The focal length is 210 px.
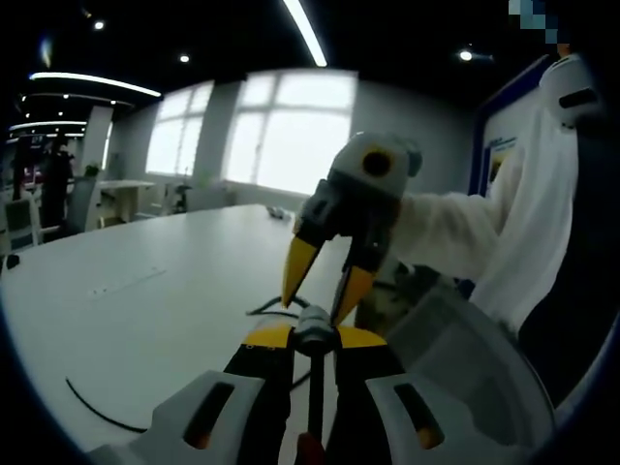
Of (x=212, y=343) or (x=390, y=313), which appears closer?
(x=212, y=343)

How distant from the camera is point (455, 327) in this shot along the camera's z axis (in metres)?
0.194

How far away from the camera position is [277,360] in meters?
0.072

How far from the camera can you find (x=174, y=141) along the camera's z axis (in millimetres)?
2734

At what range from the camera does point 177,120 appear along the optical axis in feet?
8.696

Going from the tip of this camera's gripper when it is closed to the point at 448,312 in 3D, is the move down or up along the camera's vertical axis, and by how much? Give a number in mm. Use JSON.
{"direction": "down", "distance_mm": 47}

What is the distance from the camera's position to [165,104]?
8.702ft

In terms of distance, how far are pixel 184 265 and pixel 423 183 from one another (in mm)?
2381

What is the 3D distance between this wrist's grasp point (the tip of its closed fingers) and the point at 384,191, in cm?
13.7

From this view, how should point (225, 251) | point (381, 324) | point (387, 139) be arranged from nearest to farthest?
point (387, 139) → point (225, 251) → point (381, 324)

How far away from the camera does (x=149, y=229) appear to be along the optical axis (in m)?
0.776

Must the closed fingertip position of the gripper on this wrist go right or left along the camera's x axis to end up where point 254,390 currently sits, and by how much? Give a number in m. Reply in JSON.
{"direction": "left", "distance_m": 0.023}

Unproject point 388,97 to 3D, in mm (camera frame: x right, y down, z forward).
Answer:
(922, -1651, 1960)

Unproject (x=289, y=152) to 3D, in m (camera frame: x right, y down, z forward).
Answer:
(-0.296, -1.018, 2.425)

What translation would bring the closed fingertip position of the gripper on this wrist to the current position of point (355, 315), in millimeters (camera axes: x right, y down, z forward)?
(111, 162, 400)

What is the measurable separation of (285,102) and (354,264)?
2.796 meters

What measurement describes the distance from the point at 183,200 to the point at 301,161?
5.940 feet

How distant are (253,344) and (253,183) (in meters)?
2.721

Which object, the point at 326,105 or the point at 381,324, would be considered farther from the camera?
the point at 326,105

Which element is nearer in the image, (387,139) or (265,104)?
(387,139)

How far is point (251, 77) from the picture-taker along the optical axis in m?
2.304

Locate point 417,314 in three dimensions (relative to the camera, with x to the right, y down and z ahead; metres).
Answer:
(0.157, 0.122, 0.264)

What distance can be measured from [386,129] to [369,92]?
1.744ft

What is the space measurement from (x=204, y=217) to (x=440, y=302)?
4.339 ft

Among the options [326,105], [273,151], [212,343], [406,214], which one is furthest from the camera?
[273,151]

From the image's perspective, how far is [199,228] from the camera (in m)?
0.980

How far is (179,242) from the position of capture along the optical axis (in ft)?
2.400
